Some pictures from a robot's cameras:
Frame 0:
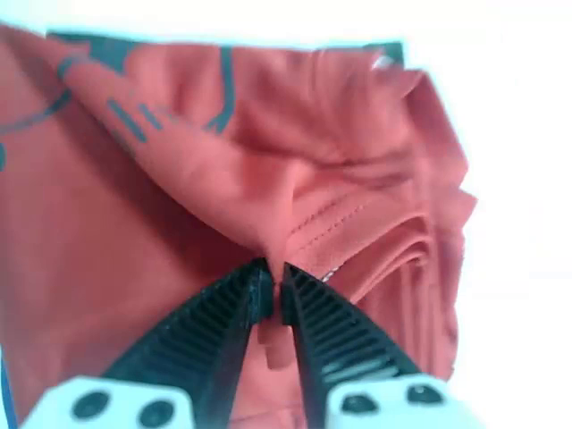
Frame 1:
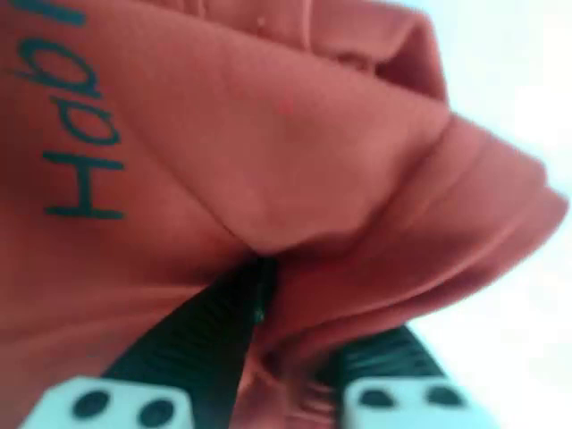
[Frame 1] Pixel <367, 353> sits 90mm from the camera.
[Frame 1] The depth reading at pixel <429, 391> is 79mm.
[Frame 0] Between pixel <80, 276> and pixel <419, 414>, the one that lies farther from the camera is pixel <80, 276>.
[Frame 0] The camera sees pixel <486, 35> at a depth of 245mm.
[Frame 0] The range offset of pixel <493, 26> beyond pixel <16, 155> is 97mm.
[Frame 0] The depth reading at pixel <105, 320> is 146mm.
